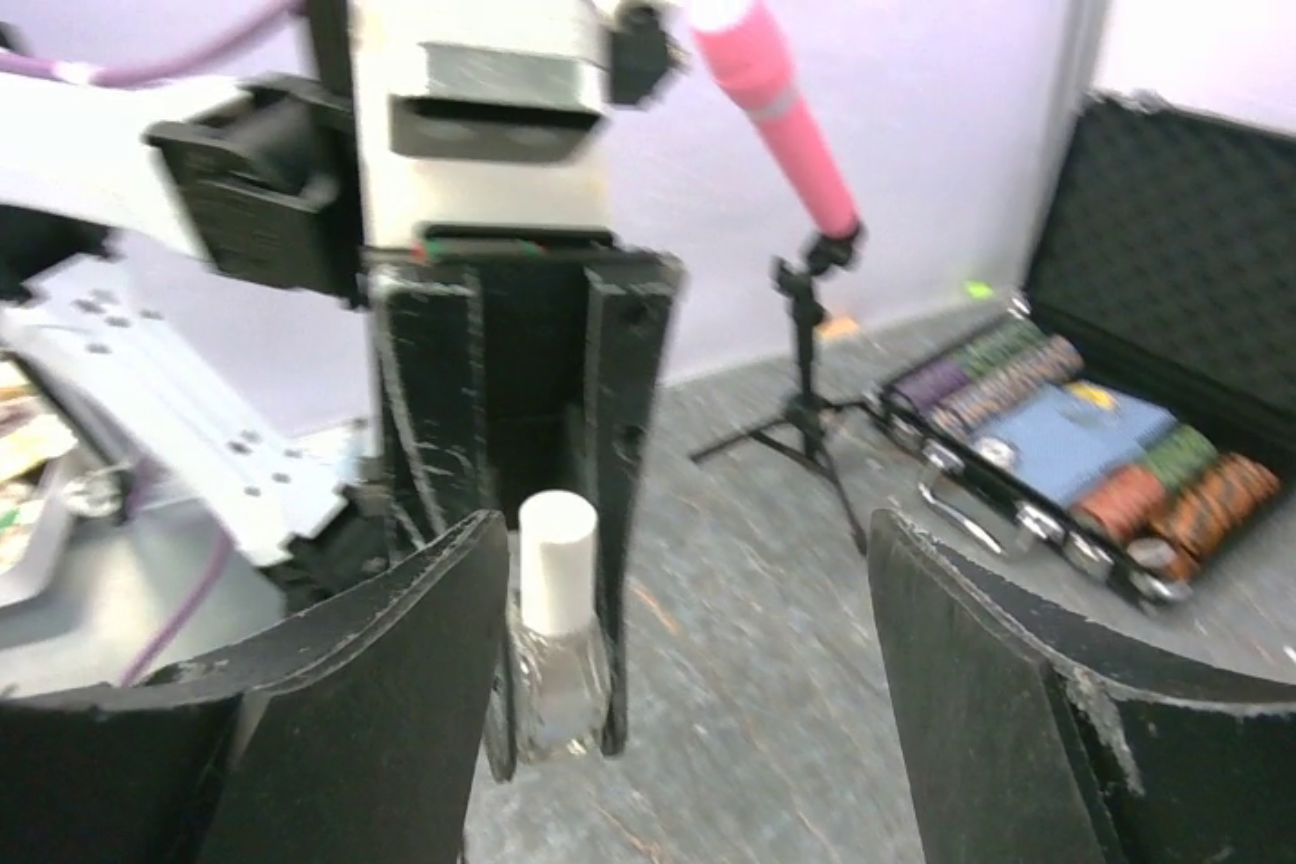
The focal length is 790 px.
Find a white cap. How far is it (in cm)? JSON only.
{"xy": [559, 520], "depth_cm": 16.6}
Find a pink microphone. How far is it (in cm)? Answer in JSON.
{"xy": [778, 107], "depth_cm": 45.5}
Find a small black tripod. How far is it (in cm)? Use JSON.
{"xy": [811, 412], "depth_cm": 65.1}
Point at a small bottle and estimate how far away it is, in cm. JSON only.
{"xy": [555, 629], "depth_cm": 17.7}
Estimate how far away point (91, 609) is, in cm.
65.9
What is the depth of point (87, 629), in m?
0.643
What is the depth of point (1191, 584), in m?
0.533
